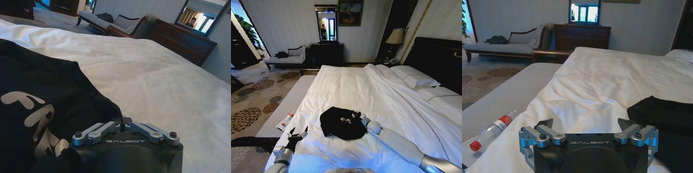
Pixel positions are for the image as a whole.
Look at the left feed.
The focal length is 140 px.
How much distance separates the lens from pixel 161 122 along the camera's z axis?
34.6 centimetres

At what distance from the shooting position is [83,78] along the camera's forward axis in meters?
0.346

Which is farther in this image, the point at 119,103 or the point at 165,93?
the point at 165,93

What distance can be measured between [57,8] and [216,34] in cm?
403.5

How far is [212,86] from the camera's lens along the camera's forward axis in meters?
0.794

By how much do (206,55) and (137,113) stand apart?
2601 mm

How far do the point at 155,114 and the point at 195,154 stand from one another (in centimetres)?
11.9

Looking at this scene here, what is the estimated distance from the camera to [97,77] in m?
0.411

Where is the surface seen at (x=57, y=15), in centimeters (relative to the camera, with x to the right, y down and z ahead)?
(-152.9, -194.3, 377.8)

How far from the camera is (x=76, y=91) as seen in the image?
29.3 centimetres

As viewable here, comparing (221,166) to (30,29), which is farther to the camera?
(30,29)

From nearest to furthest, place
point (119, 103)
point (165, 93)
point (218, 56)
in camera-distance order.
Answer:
point (119, 103) < point (165, 93) < point (218, 56)

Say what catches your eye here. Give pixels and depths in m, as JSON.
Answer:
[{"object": "sheet", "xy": [151, 75], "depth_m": 0.590}, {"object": "black fabric", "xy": [40, 83], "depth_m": 0.289}]

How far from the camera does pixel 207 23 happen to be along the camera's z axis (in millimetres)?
2616

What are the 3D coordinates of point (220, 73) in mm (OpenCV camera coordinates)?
(2041, -274, 2686)

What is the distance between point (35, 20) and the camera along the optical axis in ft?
8.909

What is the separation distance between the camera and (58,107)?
0.231m

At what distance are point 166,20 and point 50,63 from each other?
10.705ft
